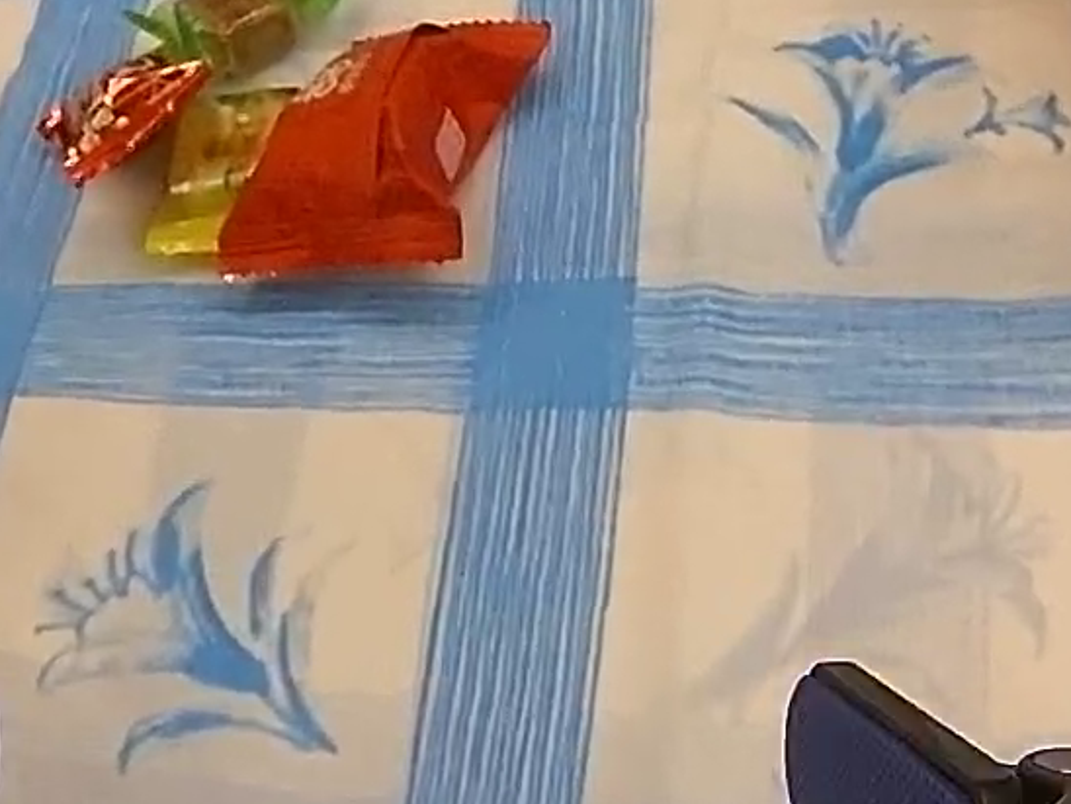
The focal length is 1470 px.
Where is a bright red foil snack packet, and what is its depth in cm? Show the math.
Position in the image: (356, 175)
Opposite edges: (286, 108), (459, 180)
Size in the image = sqrt((459 - 286)**2 + (180 - 108)**2) = 187 px
Physical size ~ 3.6 cm
Distance from the camera = focal length * physical size / size in the image = 1470 * 3.6 / 187 = 28.3 cm
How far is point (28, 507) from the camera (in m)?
0.27
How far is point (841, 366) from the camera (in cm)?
24.6
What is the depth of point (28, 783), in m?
0.23
